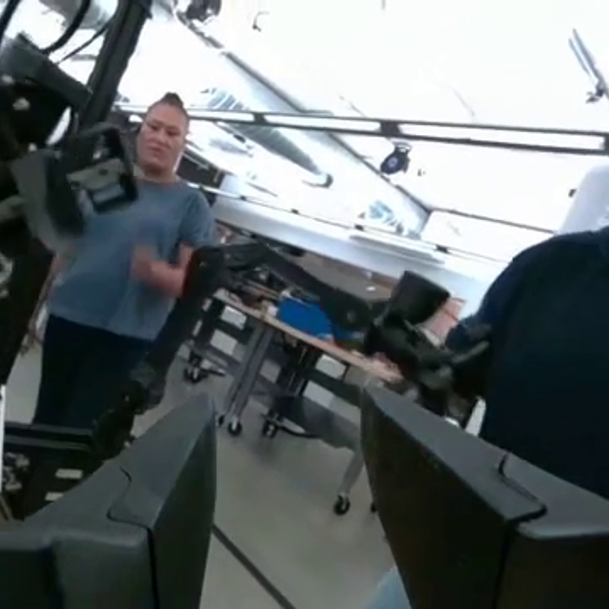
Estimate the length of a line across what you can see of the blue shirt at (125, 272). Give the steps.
Real size ~ 46.4 cm
Endpoints: (92, 327), (180, 184)
Apparent size = sqrt((180 - 92)**2 + (327 - 184)**2) = 168 px
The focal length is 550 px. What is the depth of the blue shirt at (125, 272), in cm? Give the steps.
Depth = focal length * real size / apparent size = 550 * 46.4 / 168 = 151.9 cm
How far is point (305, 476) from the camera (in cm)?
381.3
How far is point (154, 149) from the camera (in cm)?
152.0
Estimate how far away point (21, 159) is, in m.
0.34
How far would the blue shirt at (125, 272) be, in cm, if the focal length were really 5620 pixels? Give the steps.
Depth = focal length * real size / apparent size = 5620 * 46.4 / 168 = 1552.2 cm
